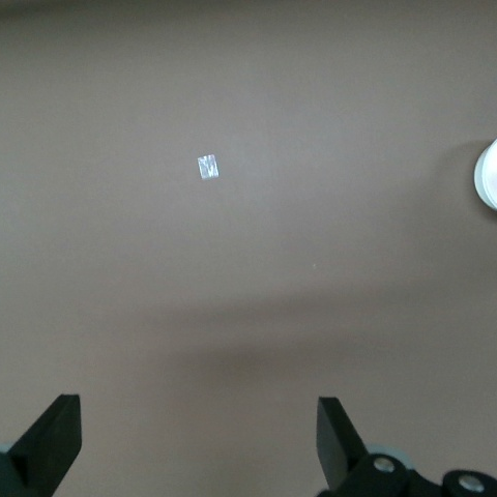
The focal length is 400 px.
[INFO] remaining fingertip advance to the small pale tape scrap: 0.411 m
